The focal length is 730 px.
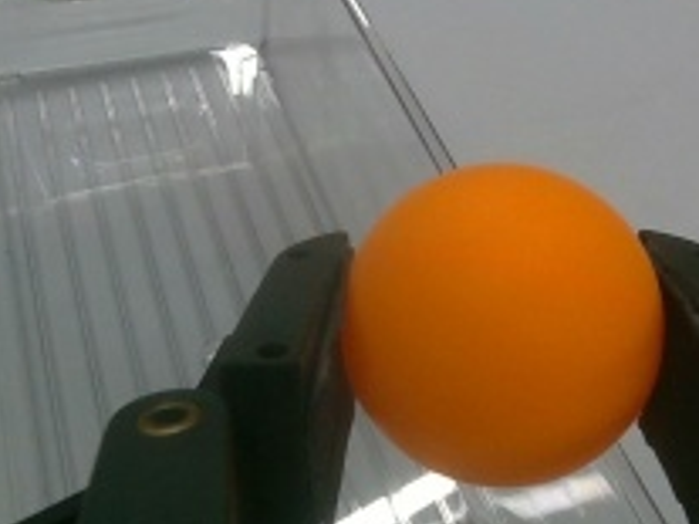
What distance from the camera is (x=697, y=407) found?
2.87 inches

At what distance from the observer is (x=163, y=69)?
262 mm

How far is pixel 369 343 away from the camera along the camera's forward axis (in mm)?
82

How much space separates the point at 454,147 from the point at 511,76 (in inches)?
1.91

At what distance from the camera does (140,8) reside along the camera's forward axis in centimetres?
25.9

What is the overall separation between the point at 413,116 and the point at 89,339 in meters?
0.107

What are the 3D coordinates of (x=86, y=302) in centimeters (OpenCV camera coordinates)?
(-7.1, 1.1, 20.7)

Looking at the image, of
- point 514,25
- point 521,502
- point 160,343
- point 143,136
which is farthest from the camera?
point 514,25

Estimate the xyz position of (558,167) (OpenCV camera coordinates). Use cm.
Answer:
(7.4, -3.3, 25.1)

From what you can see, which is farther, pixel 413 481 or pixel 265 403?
pixel 413 481

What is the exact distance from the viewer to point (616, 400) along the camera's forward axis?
74 millimetres

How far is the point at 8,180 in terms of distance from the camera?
0.751ft

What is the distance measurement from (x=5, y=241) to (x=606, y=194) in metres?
0.189

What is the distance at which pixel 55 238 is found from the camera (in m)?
0.218

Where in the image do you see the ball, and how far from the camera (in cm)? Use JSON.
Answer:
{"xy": [501, 326], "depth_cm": 6.5}

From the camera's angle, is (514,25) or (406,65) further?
(514,25)

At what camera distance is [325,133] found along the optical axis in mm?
251

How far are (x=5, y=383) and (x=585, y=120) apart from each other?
208 mm
